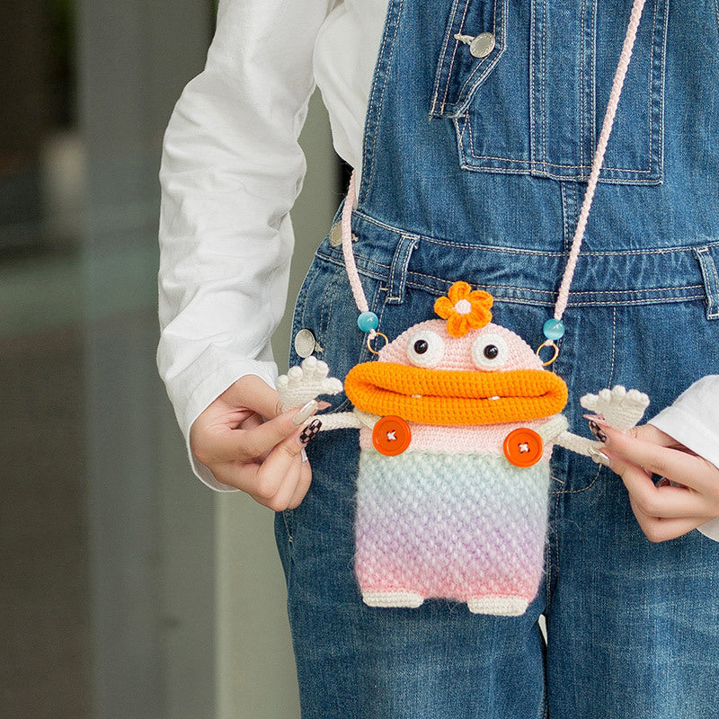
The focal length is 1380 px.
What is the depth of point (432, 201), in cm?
92.4
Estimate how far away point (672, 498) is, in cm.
84.2
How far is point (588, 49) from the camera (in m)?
0.900
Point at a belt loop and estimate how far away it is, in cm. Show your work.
Position in the image: (400, 269)
Edges: (392, 304), (408, 235)
Size in the image = √((408 − 392)² + (304 − 235)²) = 71 px
Actual size ≈ 4.8 cm
Depth = focal length × actual size ÷ size in the image = 1380 × 4.8 ÷ 71 = 93.3 cm
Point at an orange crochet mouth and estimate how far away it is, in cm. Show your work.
Position in the image: (454, 393)
Edges: (344, 387), (565, 398)
Size in the image = √((565 − 344)² + (398 − 387)²) = 221 px
Actual size ≈ 13.9 cm
Depth = focal length × actual size ÷ size in the image = 1380 × 13.9 ÷ 221 = 86.8 cm
